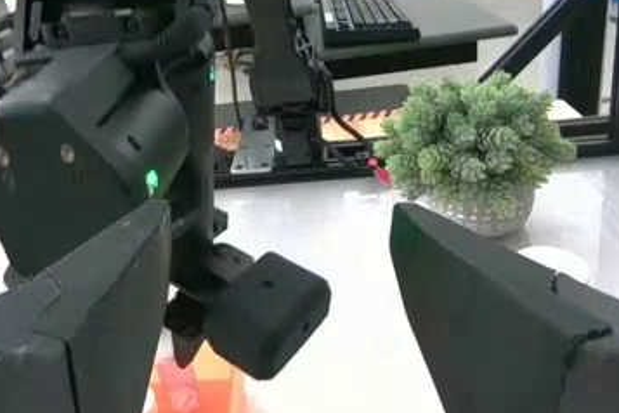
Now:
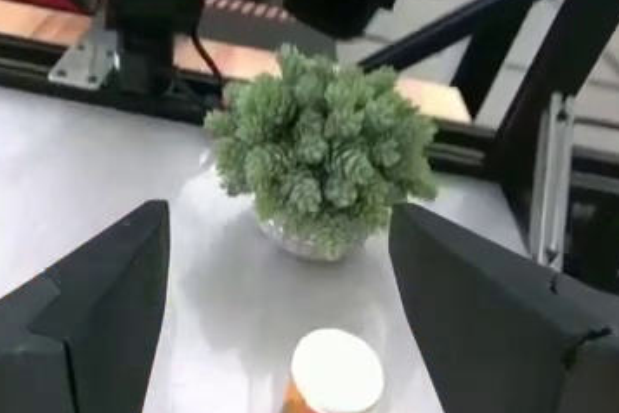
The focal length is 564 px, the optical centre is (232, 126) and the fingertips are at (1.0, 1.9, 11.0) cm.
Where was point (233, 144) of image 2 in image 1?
[403, 157]
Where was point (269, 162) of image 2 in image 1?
[437, 155]
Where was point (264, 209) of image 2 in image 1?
[443, 197]
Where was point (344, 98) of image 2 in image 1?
[475, 94]
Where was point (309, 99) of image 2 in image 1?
[449, 104]
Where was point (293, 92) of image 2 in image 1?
[436, 103]
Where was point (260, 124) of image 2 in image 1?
[419, 134]
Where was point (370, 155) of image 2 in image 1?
[511, 127]
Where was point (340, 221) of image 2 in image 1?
[506, 185]
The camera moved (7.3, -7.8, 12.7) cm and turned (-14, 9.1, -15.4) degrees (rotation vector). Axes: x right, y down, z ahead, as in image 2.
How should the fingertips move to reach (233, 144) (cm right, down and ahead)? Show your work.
Same point in image 1: (403, 157)
Lens distortion: small
Corrected for the turn = (403, 157) rotated by (14, -9.1, 15.4) degrees = (315, 52)
Shift in y = 52 - 144 = -92 px
Pixels from centre = 52 - 126 = -74 px
Depth = (focal length * move down - pixels from centre * move ahead) / shift = (564 * (-7.8) - (-74) * 12.7) / (-92) = (-4399.2 - (-939.8)) / (-92) = -3459.4 / (-92) = 37.6 cm
Right of the camera = (x - centre x) * depth / focal length = (233 - 232) * 37.6 / 564 = 0.1 cm
Down from the camera = (y - centre y) * depth / focal length = (144 - 126) * 37.6 / 564 = 1.2 cm
From the fingertips = (right, down, depth) - fingertips = (0.1, 1.2, 37.6) - (1.0, 1.9, 11.0) = (-0.9, -0.7, 26.6) cm
Would closing now pinch that exact spot? no
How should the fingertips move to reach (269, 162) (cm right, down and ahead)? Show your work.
Same point in image 1: (437, 155)
Lens distortion: small
Corrected for the turn = (437, 155) rotated by (14, -9.1, 15.4) degrees = (346, 59)
Shift in y = 59 - 162 = -103 px
Pixels from centre = 59 - 126 = -67 px
Depth = (focal length * move down - pixels from centre * move ahead) / shift = (564 * (-7.8) - (-67) * 12.7) / (-103) = (-4399.2 - (-850.9)) / (-103) = -3548.3 / (-103) = 34.4 cm
Right of the camera = (x - centre x) * depth / focal length = (269 - 232) * 34.4 / 564 = 2.3 cm
Down from the camera = (y - centre y) * depth / focal length = (162 - 126) * 34.4 / 564 = 2.2 cm
From the fingertips = (right, down, depth) - fingertips = (2.3, 2.2, 34.4) - (1.0, 1.9, 11.0) = (1.3, 0.3, 23.4) cm
Would closing now pinch that exact spot? no
